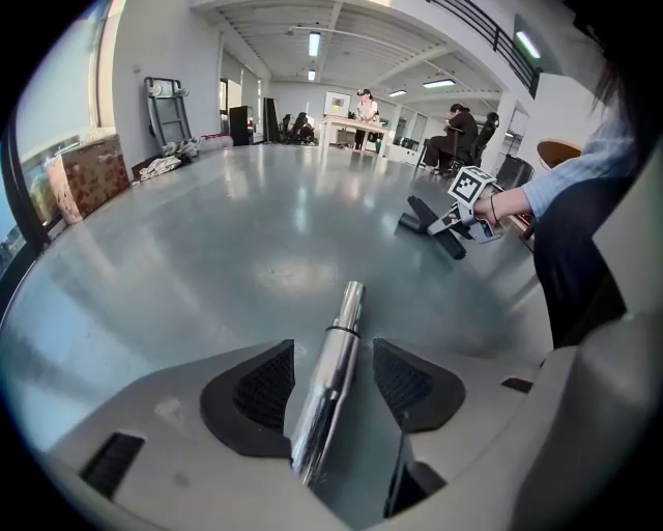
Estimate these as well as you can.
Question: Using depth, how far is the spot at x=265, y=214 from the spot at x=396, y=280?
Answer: 0.348 meters.

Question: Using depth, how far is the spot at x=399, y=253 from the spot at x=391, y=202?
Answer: 0.310 meters.

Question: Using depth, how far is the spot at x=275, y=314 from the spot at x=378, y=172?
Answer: 1.113 meters.

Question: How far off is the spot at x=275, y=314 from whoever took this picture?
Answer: 0.204 meters.

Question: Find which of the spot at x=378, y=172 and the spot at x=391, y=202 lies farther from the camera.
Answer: The spot at x=378, y=172.

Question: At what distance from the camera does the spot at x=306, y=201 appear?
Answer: 0.454 meters.

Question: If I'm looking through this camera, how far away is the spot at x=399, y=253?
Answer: 0.337 meters.

